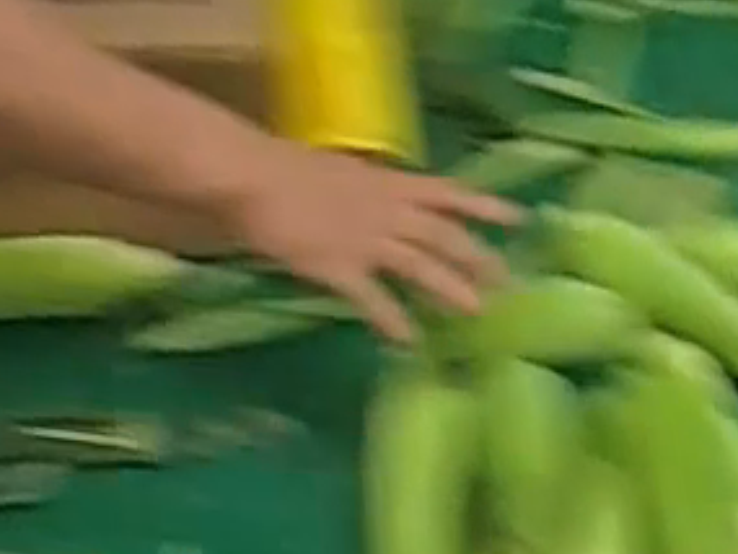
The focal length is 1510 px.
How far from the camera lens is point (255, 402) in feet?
3.482

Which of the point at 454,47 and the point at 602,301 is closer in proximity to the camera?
the point at 602,301

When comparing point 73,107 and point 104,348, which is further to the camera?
point 104,348

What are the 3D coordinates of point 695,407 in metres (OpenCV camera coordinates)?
(0.216, 0.087, 0.989)

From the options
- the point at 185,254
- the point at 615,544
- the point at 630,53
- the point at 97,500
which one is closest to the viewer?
the point at 615,544

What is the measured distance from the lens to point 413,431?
38.03 inches

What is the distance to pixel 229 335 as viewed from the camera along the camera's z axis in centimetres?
110.1

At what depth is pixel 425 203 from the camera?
37.02 inches

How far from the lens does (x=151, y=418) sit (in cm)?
103.5

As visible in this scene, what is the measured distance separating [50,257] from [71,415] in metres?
0.124

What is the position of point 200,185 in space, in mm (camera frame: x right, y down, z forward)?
(-100, -55, 915)

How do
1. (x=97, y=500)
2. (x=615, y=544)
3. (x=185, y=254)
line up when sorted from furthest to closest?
(x=185, y=254), (x=97, y=500), (x=615, y=544)

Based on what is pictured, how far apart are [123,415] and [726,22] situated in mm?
673

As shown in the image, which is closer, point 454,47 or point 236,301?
point 236,301

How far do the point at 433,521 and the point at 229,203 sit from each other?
228 mm

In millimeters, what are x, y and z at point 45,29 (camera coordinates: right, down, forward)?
(-175, -135, 841)

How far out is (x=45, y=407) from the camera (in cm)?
104.6

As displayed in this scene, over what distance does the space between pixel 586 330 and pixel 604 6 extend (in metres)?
0.455

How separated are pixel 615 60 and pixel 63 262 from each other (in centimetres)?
53.9

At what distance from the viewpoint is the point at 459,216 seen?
3.045 ft

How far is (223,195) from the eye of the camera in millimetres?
911

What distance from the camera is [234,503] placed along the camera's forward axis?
3.295 feet

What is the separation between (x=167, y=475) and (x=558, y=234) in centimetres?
33.4
